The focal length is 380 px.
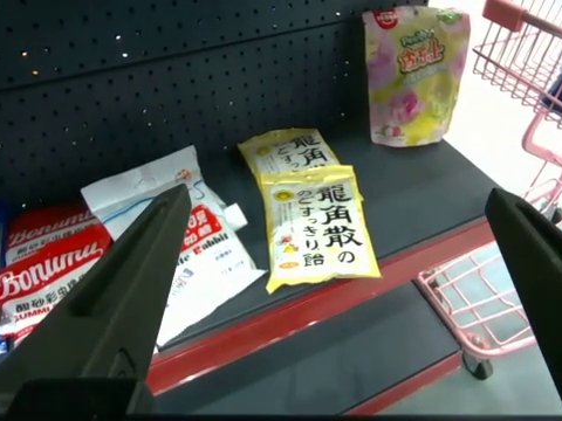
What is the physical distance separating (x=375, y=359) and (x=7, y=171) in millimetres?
690

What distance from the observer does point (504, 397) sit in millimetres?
805

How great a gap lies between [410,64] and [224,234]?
363mm

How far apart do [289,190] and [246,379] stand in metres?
0.430

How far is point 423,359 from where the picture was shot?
755mm

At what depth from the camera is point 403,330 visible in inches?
31.32

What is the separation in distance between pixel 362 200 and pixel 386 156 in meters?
0.111

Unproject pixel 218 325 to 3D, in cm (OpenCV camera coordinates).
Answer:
(-6.6, 12.5, 41.5)

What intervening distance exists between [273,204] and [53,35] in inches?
12.04

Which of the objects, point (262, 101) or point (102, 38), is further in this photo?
point (262, 101)

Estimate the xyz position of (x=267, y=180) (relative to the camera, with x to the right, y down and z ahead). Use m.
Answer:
(-0.017, -0.041, 0.540)

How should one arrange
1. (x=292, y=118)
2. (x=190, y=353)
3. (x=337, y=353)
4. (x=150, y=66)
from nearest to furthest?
(x=190, y=353) → (x=150, y=66) → (x=292, y=118) → (x=337, y=353)

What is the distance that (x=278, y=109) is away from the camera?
60.7 centimetres

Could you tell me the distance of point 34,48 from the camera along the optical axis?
0.438 metres

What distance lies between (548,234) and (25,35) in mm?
512

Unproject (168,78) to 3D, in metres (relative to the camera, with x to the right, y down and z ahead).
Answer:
(-0.146, -0.171, 0.514)

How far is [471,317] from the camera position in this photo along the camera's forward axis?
2.978ft

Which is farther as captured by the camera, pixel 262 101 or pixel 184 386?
pixel 184 386

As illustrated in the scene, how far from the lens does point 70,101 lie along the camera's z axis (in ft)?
1.596

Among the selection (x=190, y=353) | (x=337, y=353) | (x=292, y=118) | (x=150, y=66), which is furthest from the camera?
(x=337, y=353)

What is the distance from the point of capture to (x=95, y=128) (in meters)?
0.519

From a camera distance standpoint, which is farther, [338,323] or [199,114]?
[338,323]

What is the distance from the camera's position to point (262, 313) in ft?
1.391
